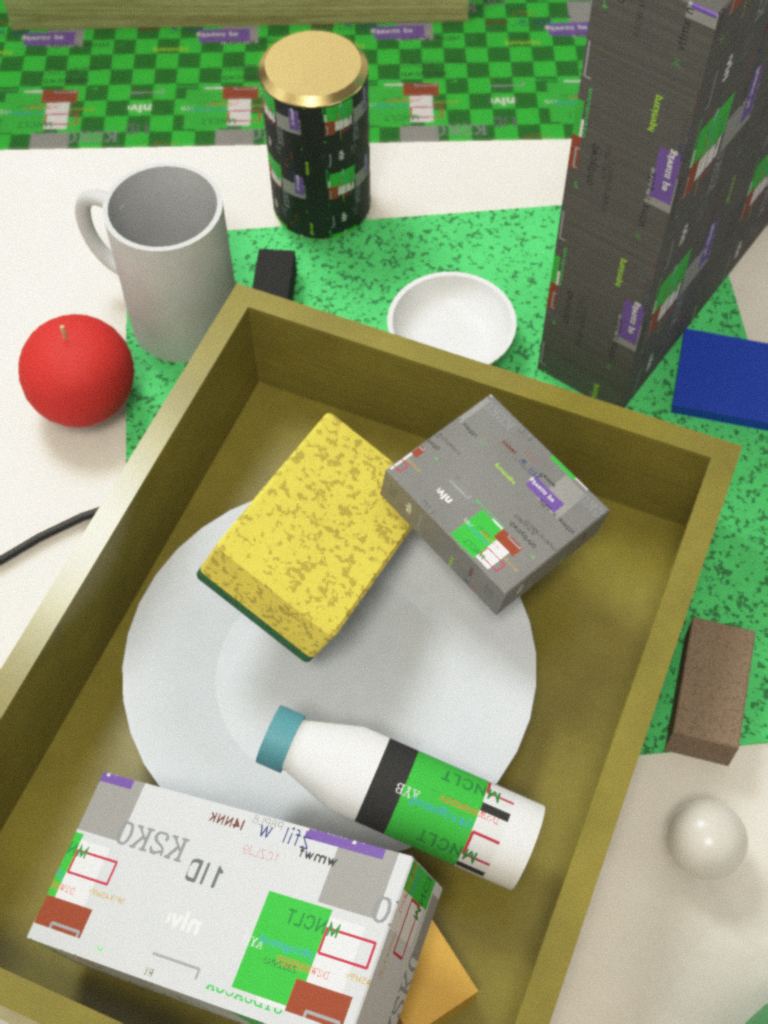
Operator: How far into the scene is the box near x=237, y=909, counting from the camera? Reply in plain English.
Robot: Estimated at 583 mm.
Operator: Which of these is closer to the viewer: the mug near x=168, y=276 or the bottle near x=406, y=794? Reply in plain English.
Robot: the bottle
Operator: Is the bottle near x=406, y=794 small enough across to fit a 20 mm opening?
Robot: Nope.
Operator: What would a ruler say the sponge near x=309, y=541 is, lengthwise? Reply in plain English.
Robot: That's around 117 mm.
Operator: Compute the real length of the bottle near x=406, y=794. Reply in plain English.
Robot: I'd put the bottle near x=406, y=794 at 135 mm.
Operator: The sponge near x=309, y=541 width? Reply in plain English.
Robot: About 73 mm across.
